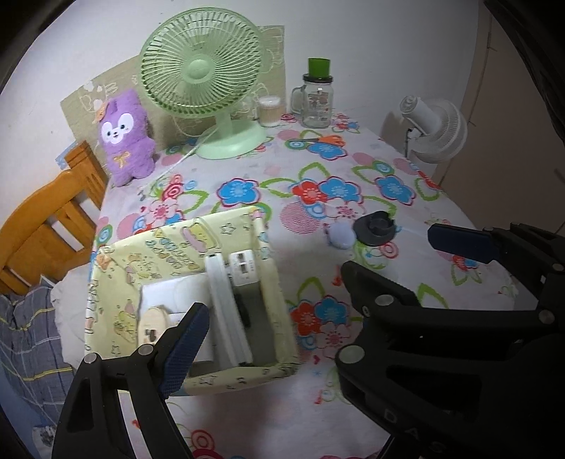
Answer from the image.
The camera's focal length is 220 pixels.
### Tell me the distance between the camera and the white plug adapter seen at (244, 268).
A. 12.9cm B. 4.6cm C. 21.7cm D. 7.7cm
C

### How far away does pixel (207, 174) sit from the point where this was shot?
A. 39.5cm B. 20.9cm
A

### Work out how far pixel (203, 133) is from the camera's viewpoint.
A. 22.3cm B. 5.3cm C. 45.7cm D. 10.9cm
C

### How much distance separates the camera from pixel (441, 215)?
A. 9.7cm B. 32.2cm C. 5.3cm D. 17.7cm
B

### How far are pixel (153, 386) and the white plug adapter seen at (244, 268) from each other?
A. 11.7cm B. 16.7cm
B

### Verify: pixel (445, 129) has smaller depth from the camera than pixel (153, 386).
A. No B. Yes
A

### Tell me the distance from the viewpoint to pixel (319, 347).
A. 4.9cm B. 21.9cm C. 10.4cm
B

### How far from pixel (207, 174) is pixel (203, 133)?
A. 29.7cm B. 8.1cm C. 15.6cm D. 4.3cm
C

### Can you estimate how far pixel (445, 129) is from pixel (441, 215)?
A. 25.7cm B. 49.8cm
B

